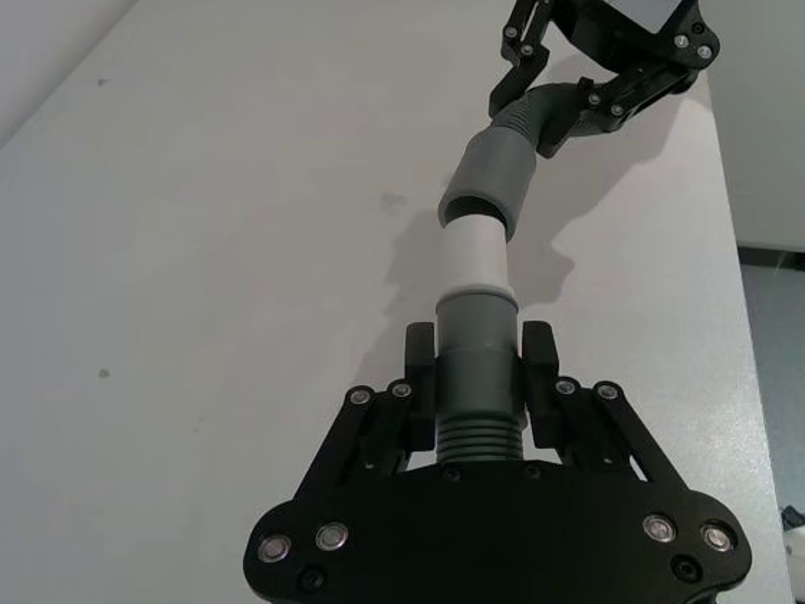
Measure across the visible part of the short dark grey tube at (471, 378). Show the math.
Actual span ≈ 2.2 cm
Opposite edges: (437, 378), (516, 378)
Span in the image = 516 - 437 = 79 px
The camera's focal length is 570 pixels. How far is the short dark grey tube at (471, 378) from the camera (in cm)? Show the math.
Depth = focal length * actual span / span in the image = 570 * 2.2 / 79 = 15.9 cm
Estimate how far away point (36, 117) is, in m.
0.409
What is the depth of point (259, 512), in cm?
24.0
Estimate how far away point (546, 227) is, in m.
0.346
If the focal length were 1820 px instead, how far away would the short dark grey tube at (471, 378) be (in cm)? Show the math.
Depth = focal length * actual span / span in the image = 1820 * 2.2 / 79 = 50.7 cm
